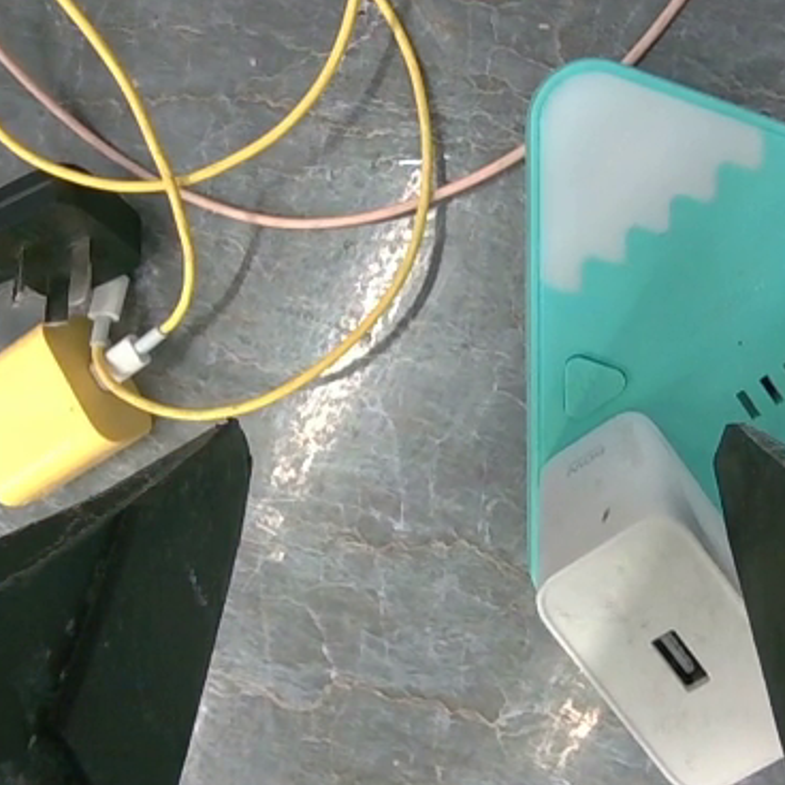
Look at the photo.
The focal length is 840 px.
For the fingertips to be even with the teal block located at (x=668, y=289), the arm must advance 0.048 m.
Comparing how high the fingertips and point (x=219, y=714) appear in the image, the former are higher.
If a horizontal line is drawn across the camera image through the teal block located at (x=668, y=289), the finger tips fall below it.
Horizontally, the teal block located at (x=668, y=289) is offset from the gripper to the right.
